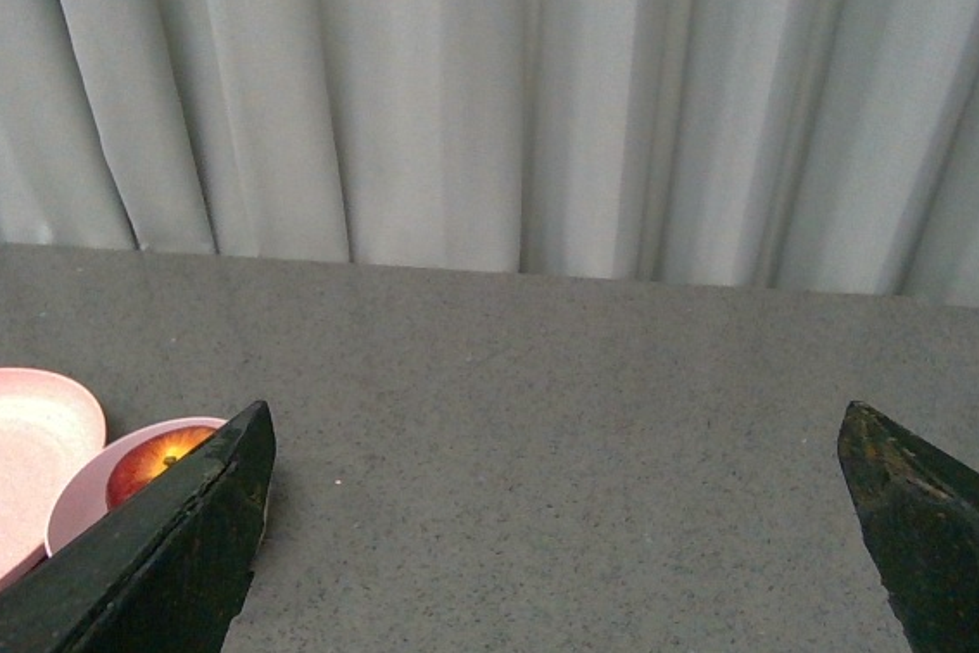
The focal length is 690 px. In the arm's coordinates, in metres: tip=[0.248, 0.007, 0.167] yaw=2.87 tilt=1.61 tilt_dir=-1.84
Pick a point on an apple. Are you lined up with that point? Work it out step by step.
Apple: at (163, 450)
Going straight down, the gripper lands: below the image
Error right in the image ≈ -0.212 m
Error up in the image ≈ 0.235 m
Image right, in the arm's axes = (cos(yaw), sin(yaw)) = (cos(2.87), sin(2.87)) = (-0.963, 0.268)
Image up, in the arm's axes = (-sin(yaw), cos(yaw)) = (-0.268, -0.963)
Move = error right · image right + error up · image up = -0.212 · (-0.963, 0.268) + 0.235 · (-0.268, -0.963) = (0.141, -0.283) m
New position = tip + move = (0.248, 0.007) + (0.141, -0.283) = (0.389, -0.276) m
Distance to move = √(0.141² + (-0.283)²) = 0.316 m
Lined up (within 0.02 m)? 0.316 ≥ 0.02, so no
